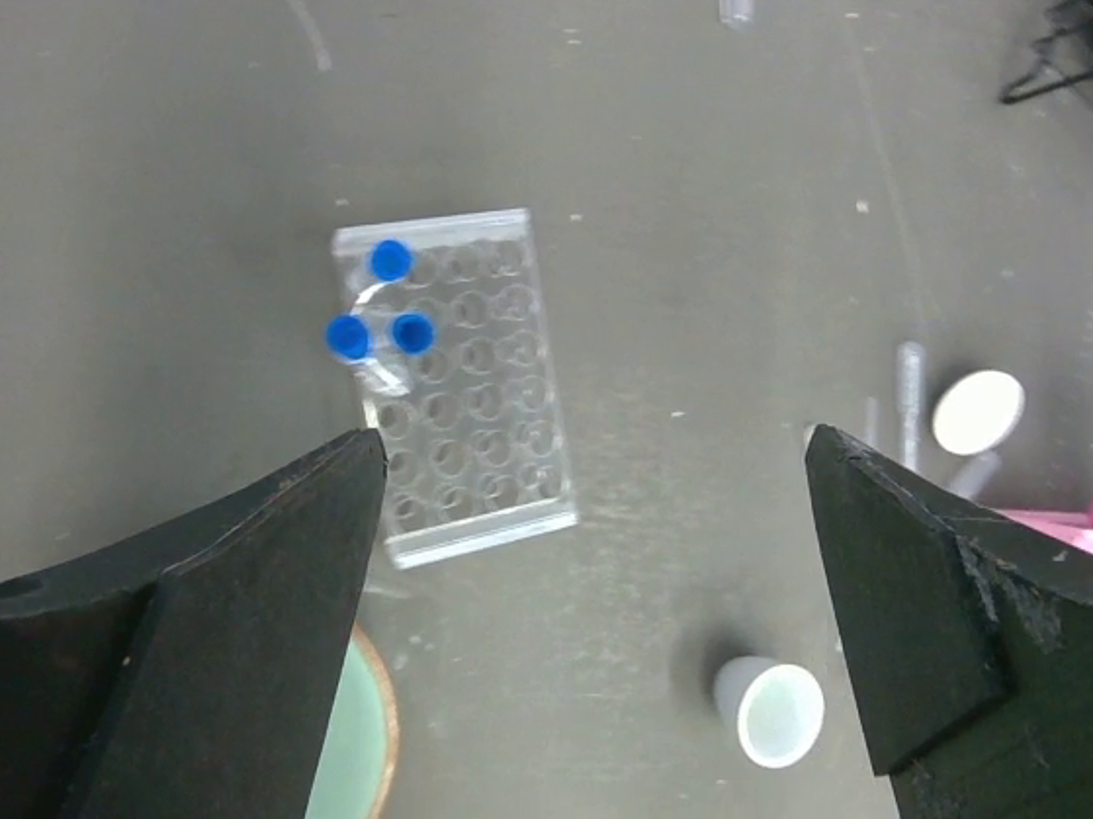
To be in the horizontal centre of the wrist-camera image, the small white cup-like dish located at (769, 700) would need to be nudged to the left.
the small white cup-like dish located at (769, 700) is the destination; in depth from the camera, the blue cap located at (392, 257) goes farther
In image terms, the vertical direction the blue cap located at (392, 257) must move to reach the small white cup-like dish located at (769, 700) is down.
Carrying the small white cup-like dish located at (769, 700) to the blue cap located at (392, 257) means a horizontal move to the left in the frame.
